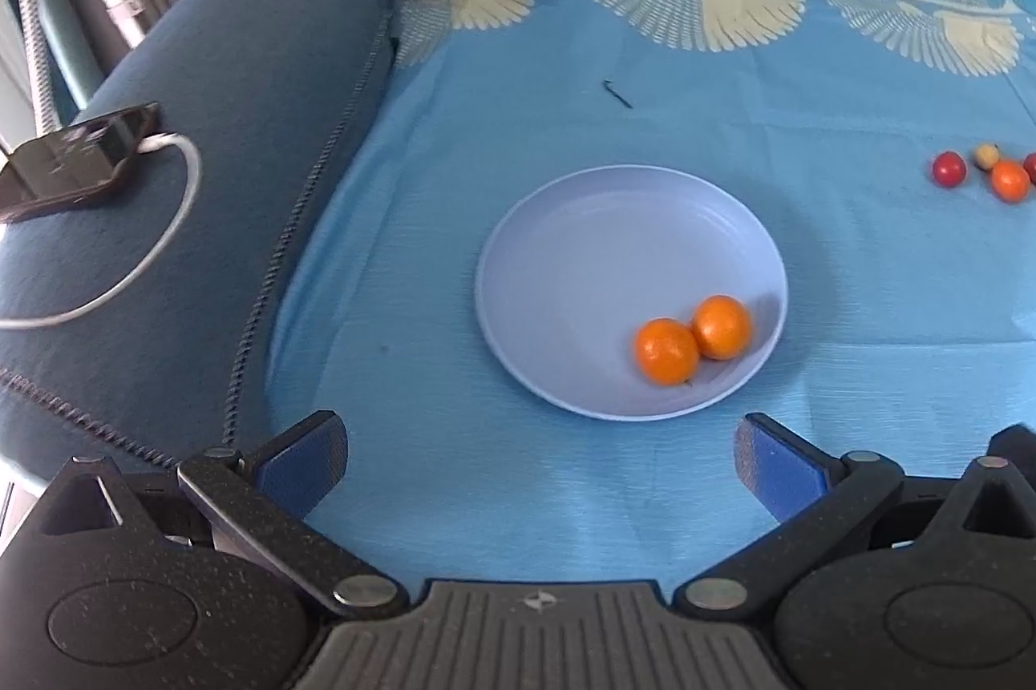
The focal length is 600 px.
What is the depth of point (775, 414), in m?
0.324
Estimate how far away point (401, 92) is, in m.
0.514
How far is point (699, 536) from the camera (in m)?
0.292
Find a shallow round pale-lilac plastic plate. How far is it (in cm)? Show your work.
Position in the image: (608, 249)
Opposite edges: (475, 293), (787, 293)
Span in the image = 787 - 475 = 312 px
True span: about 19.6 cm
Depth = focal length * true span / span in the image = 600 * 19.6 / 312 = 37.7 cm
